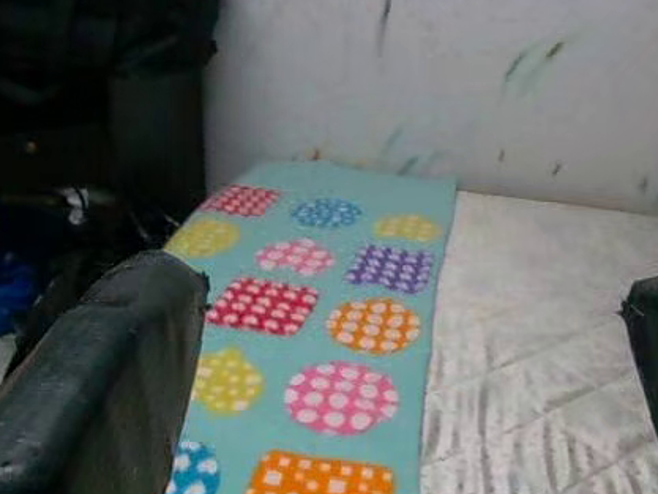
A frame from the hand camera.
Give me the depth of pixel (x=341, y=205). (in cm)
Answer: The depth is 120.9 centimetres.
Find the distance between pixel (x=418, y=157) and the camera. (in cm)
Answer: Its depth is about 138.5 centimetres.
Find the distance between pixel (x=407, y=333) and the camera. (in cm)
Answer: Pixel (x=407, y=333) sits about 84.0 centimetres away.
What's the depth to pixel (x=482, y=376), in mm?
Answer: Maybe 768 millimetres.
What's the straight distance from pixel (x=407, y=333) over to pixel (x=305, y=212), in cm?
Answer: Around 40.7 centimetres.
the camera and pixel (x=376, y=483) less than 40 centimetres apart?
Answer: nope
